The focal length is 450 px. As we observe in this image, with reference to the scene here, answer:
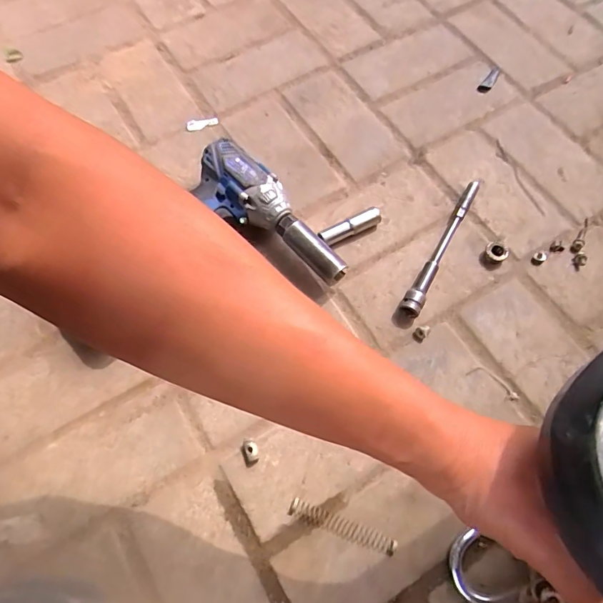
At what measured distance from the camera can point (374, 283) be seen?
1.689 ft

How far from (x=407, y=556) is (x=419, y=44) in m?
0.66

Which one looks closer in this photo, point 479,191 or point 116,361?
point 116,361

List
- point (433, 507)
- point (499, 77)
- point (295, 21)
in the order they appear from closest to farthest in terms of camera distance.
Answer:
point (433, 507)
point (499, 77)
point (295, 21)

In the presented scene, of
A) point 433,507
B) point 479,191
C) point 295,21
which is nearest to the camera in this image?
point 433,507

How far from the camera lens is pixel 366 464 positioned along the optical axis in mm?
445

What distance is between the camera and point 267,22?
719 millimetres

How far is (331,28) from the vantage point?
0.68 metres

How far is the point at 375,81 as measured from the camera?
0.64 meters

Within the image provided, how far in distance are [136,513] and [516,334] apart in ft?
1.42

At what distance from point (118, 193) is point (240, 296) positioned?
6.6cm

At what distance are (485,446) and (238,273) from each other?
0.15 m

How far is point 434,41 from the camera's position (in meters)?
0.65

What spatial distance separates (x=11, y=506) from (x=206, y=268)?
1.298 feet

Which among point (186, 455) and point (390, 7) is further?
point (390, 7)

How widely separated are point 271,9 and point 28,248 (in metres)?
0.69

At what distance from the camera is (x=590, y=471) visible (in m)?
0.17

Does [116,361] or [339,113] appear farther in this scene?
[339,113]

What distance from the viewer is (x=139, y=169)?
19.4 cm

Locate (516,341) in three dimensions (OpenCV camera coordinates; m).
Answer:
(0.235, 0.043, 0.490)

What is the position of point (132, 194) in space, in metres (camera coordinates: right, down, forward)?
(-0.070, -0.044, 0.187)

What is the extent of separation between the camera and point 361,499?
1.433 feet

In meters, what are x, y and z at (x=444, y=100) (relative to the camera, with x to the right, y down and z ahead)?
(0.197, -0.277, 0.617)
